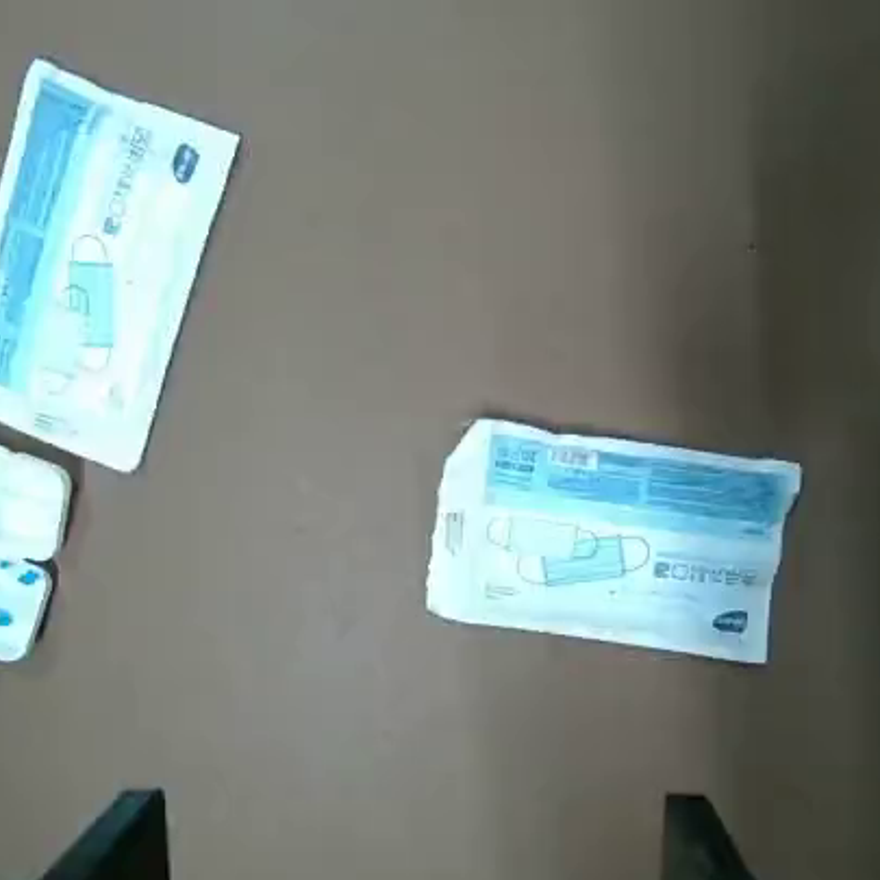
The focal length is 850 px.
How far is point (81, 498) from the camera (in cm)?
61.5
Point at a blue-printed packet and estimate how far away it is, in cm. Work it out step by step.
Pixel: (622, 542)
Endpoints: (438, 515), (775, 563)
Span in pixels = √((775 - 438)² + (563 - 515)²) = 340 px
Physical span ≈ 23.8 cm
Distance from the camera = focal length × physical span / span in pixels = 850 × 23.8 / 340 = 59.5 cm
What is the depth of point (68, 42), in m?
0.561
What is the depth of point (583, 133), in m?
0.550
